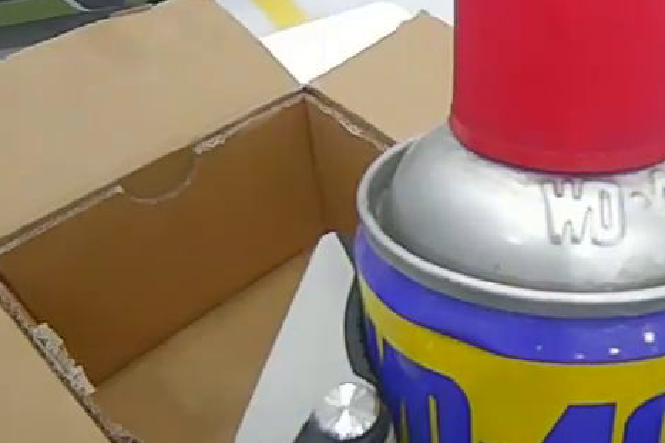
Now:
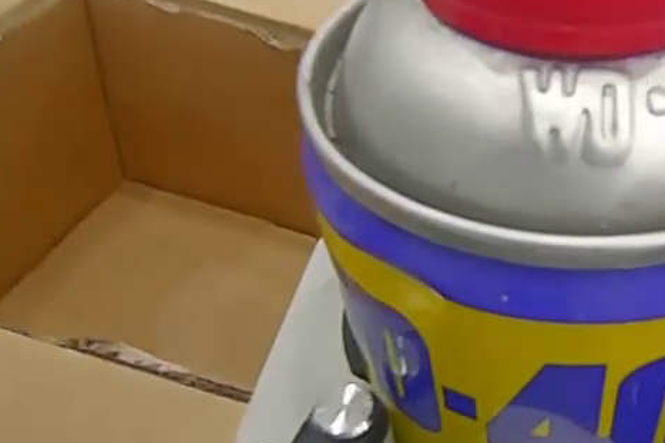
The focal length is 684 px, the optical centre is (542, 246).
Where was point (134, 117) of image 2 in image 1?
[324, 188]
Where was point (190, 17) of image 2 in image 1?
[362, 129]
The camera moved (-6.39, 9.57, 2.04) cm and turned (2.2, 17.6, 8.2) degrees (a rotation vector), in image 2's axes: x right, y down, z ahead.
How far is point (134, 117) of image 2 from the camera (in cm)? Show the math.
Same point in image 1: (324, 188)
Lens distortion: small
Corrected for the turn = (324, 188) rotated by (-2.2, -17.6, -8.2) degrees = (54, 261)
Disparity in y = 261 - 117 = 144 px
Pixels from centre = 261 - 246 = 15 px
Depth = (focal length * move down - pixels from centre * move ahead) / disparity = (684 * 9.57 - 15 * 2.04) / 144 = (6545.88 - 30.6) / 144 = 6515.28 / 144 = 45.2 cm
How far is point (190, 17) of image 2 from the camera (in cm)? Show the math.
Same point in image 1: (362, 129)
Lens distortion: small
Corrected for the turn = (362, 129) rotated by (-2.2, -17.6, -8.2) degrees = (95, 188)
Disparity in y = 188 - 17 = 171 px
Pixels from centre = 188 - 246 = -58 px
Depth = (focal length * move down - pixels from centre * move ahead) / disparity = (684 * 9.57 - (-58) * 2.04) / 171 = (6545.88 - (-118.32)) / 171 = 6664.2 / 171 = 39.0 cm
